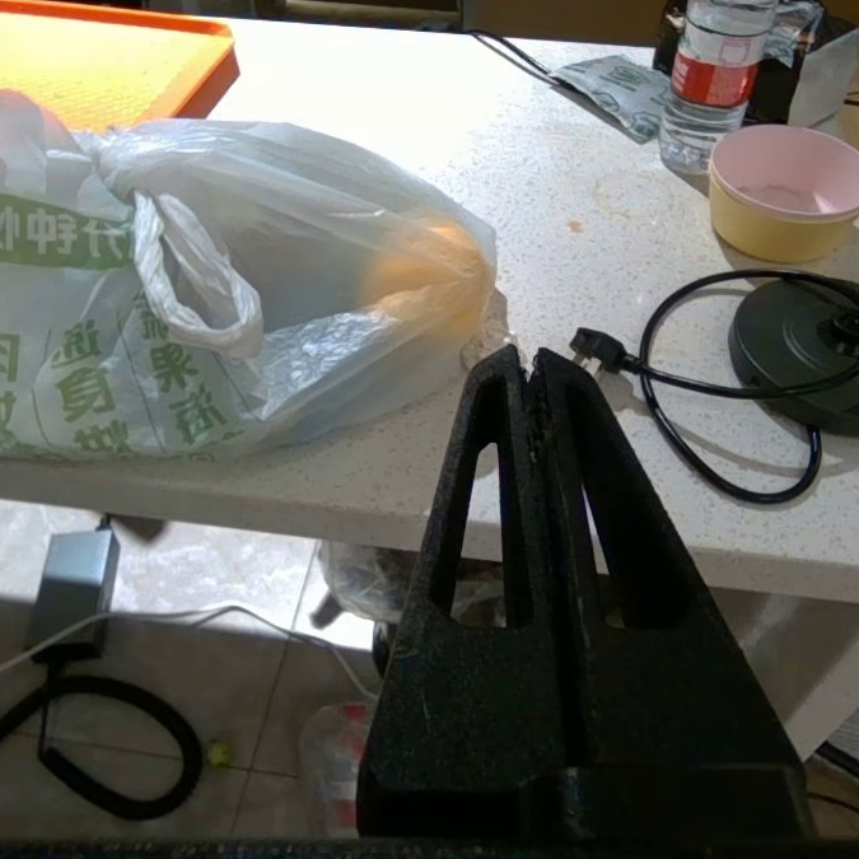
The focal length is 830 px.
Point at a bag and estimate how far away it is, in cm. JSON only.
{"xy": [176, 288], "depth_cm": 38.4}
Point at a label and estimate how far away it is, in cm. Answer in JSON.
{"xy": [713, 74], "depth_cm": 64.5}
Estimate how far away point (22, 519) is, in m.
1.405
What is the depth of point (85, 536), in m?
1.350
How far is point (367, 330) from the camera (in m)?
0.435
